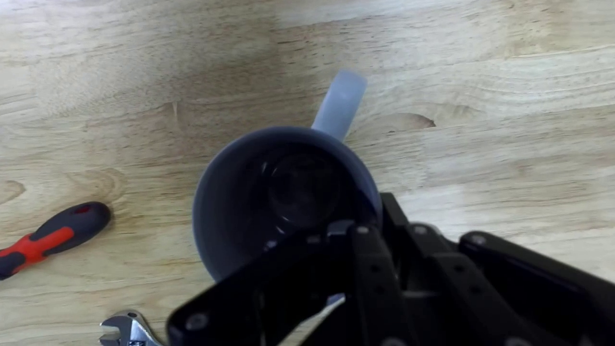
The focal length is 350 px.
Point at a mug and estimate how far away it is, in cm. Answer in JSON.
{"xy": [212, 212], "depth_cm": 16.6}
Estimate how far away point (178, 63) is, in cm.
31.2
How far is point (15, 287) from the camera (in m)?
0.322
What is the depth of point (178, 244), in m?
0.313
